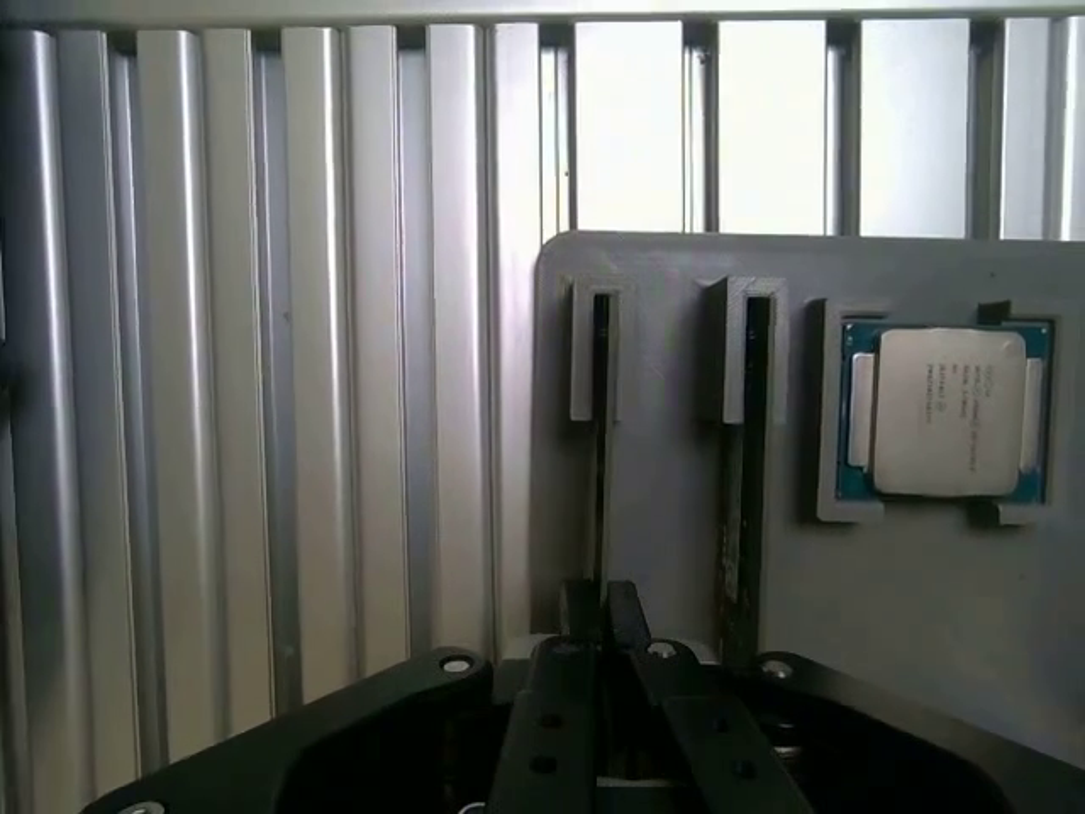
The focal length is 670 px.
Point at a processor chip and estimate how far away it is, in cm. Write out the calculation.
Pixel: (951, 382)
Edges: (946, 496), (952, 329)
Span in pixels = √((952 − 946)² + (496 − 329)²) = 167 px
True span ≈ 4.2 cm
Distance = focal length × true span ÷ span in pixels = 670 × 4.2 ÷ 167 = 16.9 cm
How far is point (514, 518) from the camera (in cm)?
18.8
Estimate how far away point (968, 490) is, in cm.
16.7
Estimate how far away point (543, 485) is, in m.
0.185
